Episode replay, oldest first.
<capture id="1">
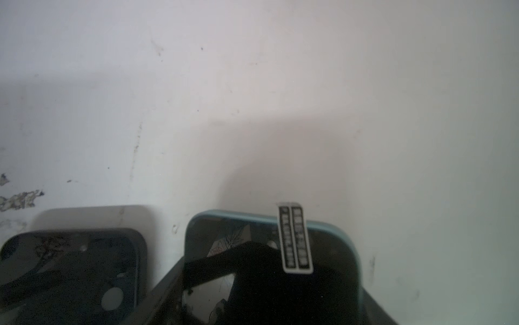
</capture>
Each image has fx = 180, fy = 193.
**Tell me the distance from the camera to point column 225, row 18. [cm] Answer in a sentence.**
From where the picture was taken, point column 225, row 18 is about 11.9 centimeters away.

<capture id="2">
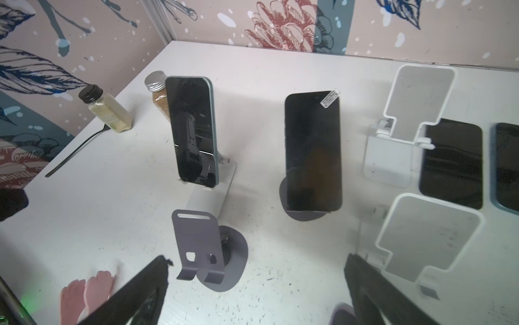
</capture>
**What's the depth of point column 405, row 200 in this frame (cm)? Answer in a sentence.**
Point column 405, row 200 has a depth from the camera of 17.2 centimeters.

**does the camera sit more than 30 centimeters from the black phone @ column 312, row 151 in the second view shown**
no

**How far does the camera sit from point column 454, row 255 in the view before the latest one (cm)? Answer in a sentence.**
The camera's distance to point column 454, row 255 in the view before the latest one comes out to 9.9 centimeters.

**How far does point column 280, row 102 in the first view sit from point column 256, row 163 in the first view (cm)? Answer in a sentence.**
The distance from point column 256, row 163 in the first view to point column 280, row 102 in the first view is 3.8 centimeters.

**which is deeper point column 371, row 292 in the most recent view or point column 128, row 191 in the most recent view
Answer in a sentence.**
Of point column 371, row 292 in the most recent view and point column 128, row 191 in the most recent view, the more remote from the camera is point column 128, row 191 in the most recent view.

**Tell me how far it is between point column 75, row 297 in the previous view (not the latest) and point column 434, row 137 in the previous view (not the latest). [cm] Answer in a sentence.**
As the crow flies, point column 75, row 297 in the previous view (not the latest) to point column 434, row 137 in the previous view (not the latest) is 20.8 centimeters.

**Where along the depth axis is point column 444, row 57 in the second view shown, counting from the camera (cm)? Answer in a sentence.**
From the lens, point column 444, row 57 in the second view shown is about 41.1 centimeters away.

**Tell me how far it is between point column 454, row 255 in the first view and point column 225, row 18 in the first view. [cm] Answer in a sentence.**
The direct distance between point column 454, row 255 in the first view and point column 225, row 18 in the first view works out to 18.6 centimeters.

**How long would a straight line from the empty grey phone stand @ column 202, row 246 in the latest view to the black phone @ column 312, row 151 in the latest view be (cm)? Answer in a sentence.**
The distance from the empty grey phone stand @ column 202, row 246 in the latest view to the black phone @ column 312, row 151 in the latest view is 17.6 centimeters.

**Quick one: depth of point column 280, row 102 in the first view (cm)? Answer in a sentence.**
The camera's distance to point column 280, row 102 in the first view comes out to 11.0 centimeters.

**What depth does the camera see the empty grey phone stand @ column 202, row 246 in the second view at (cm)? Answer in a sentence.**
The depth of the empty grey phone stand @ column 202, row 246 in the second view is 21.5 centimeters.

